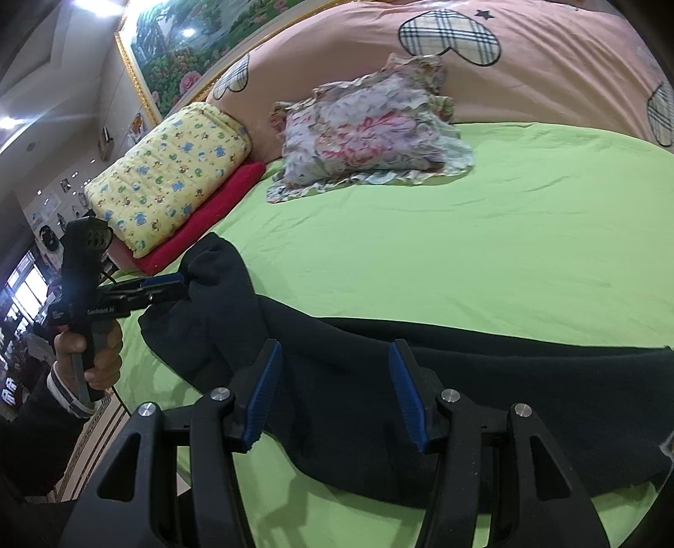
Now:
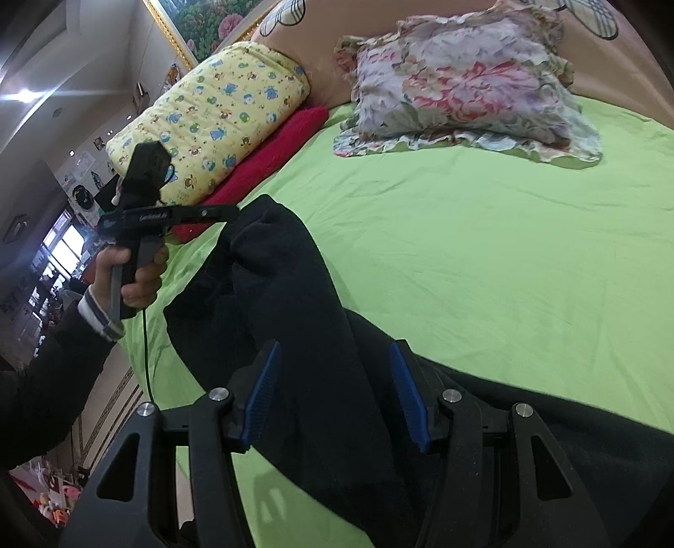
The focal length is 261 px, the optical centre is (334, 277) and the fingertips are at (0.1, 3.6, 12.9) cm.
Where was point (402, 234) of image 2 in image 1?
[303, 251]
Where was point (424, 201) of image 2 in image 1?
[320, 228]
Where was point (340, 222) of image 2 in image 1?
[264, 249]
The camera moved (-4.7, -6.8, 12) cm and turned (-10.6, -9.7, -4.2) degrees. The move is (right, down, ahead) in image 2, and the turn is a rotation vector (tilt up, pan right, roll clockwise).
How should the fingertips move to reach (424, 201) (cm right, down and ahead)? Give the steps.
Match in image 1: (320, 228)
Lens distortion: too large to triangulate
Estimated depth ≈ 27.7 cm
Right of the camera ≈ 10.3 cm
Down from the camera ≈ -8.8 cm
Offset = (right, down, depth) - fingertips = (10.3, -8.8, 27.7) - (0.1, 3.6, 12.9) = (10.2, -12.4, 14.8) cm
Is that point where the fingertips would close? no
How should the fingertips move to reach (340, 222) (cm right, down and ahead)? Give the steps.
Match in image 1: (264, 249)
Lens distortion: too large to triangulate
Estimated depth ≈ 31.9 cm
Right of the camera ≈ 0.7 cm
Down from the camera ≈ -6.9 cm
Offset = (right, down, depth) - fingertips = (0.7, -6.9, 31.9) - (0.1, 3.6, 12.9) = (0.6, -10.5, 19.0) cm
Is that point where the fingertips would close? no
